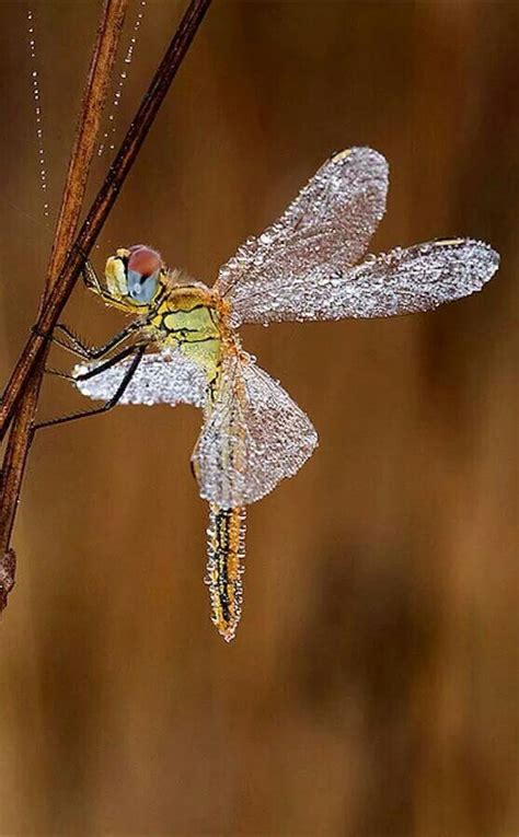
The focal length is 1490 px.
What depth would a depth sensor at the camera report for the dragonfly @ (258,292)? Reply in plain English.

It's about 14.0 centimeters away.

